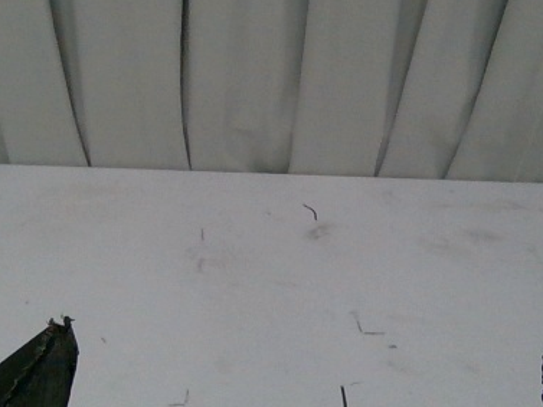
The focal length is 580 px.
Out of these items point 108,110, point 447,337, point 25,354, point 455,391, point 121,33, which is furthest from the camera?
point 108,110

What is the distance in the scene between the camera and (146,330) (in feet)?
1.538

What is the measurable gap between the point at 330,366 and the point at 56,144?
1.396ft

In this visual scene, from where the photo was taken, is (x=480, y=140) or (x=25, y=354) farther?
(x=480, y=140)

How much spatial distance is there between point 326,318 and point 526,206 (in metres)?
0.325

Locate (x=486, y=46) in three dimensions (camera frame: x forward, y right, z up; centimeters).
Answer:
(61.7, 22.7, 16.7)

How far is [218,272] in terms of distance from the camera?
54.1 cm

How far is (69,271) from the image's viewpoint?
1.737 feet

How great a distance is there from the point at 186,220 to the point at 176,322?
15.7cm

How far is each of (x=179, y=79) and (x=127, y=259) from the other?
0.679ft

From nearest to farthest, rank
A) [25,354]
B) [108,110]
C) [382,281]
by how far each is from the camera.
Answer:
[25,354], [382,281], [108,110]

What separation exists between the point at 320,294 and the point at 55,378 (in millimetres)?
443

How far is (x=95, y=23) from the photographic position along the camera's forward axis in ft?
1.912

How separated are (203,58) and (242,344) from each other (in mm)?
311

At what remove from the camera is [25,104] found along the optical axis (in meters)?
0.635

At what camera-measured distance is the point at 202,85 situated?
632 millimetres

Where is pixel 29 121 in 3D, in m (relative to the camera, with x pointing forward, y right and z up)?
(0.650, -0.278, 0.094)

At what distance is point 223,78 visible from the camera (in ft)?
2.055

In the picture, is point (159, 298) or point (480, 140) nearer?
point (159, 298)

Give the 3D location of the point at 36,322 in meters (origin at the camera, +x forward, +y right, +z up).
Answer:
(0.469, -0.195, -0.099)

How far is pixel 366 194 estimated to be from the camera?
68.1cm

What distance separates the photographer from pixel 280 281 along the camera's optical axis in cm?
53.4
